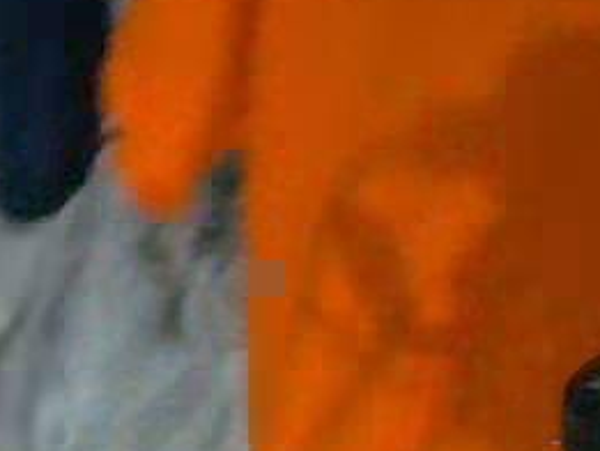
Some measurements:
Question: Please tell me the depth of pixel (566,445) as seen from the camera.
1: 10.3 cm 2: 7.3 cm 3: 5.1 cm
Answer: 1

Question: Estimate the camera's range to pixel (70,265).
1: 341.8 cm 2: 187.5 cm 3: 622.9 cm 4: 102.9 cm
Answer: 4

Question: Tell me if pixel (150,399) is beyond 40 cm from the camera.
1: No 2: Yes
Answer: 2

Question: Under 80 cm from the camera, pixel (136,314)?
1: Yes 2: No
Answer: 2

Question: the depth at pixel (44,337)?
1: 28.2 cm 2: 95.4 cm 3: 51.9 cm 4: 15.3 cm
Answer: 2

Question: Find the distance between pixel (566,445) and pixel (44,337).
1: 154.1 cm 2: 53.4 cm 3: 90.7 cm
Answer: 3

